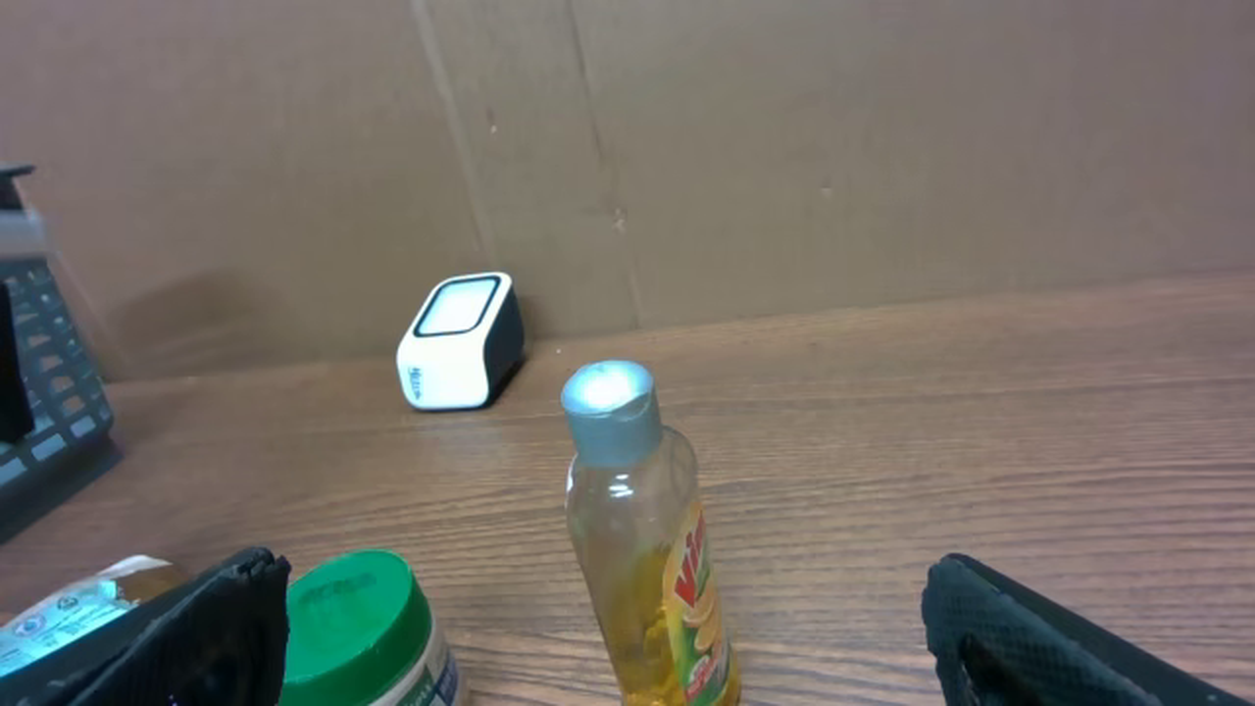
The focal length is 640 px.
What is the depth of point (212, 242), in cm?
74.7
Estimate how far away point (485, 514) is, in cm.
43.0
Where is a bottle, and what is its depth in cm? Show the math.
Location: (634, 506)
Edges: (576, 552), (704, 525)
Span in pixels = √((704 - 576)² + (552 - 525)²) = 131 px
Physical span ≈ 4.6 cm
Depth = focal length × physical span / span in pixels = 640 × 4.6 / 131 = 22.5 cm
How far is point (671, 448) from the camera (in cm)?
21.8
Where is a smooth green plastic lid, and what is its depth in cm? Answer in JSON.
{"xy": [359, 614], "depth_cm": 25.1}
